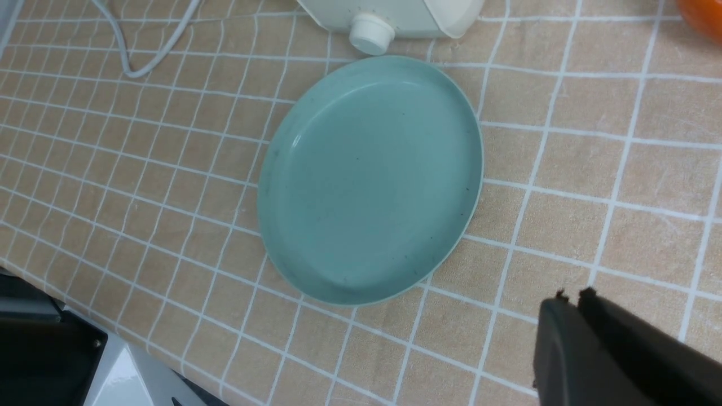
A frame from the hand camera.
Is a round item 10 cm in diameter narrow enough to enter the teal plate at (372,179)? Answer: yes
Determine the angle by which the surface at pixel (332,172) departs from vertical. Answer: around 89°
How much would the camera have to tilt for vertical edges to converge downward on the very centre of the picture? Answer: around 34°
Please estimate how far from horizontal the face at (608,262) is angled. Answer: around 0°
